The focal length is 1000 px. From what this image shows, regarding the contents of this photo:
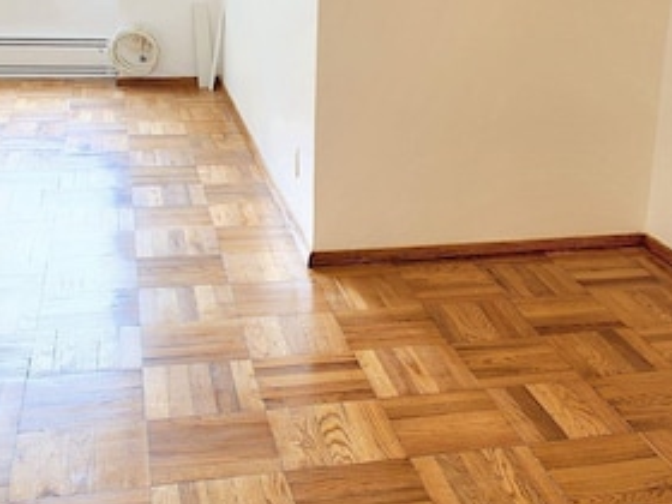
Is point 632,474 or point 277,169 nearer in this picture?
point 632,474

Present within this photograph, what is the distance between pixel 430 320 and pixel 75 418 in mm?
1062

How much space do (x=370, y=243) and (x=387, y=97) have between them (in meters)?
0.50

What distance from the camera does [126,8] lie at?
603 cm

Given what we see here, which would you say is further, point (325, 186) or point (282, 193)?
point (282, 193)

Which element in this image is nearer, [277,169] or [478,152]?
[478,152]

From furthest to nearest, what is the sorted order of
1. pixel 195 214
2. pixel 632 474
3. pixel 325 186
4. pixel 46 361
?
pixel 195 214, pixel 325 186, pixel 46 361, pixel 632 474

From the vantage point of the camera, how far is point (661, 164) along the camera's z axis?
11.3 ft

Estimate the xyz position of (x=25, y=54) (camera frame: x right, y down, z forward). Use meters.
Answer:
(-1.88, -1.20, 6.11)

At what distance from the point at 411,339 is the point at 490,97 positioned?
0.94m

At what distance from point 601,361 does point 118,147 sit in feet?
9.12

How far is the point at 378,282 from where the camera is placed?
3.22 metres

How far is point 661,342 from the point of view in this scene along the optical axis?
282cm

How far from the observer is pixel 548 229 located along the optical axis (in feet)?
11.5

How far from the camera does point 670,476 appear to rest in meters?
2.17

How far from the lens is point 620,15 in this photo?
10.8ft

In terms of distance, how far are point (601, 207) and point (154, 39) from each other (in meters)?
3.50

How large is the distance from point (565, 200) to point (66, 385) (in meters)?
1.82

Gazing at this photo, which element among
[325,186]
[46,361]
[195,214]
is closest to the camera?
[46,361]

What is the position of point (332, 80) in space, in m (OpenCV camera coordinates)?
(-0.01, -0.54, 3.14)

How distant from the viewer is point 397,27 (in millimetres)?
3131

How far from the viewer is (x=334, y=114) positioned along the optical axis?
3.18 meters

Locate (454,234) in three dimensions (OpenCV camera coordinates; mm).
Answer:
(411, -63, 3413)
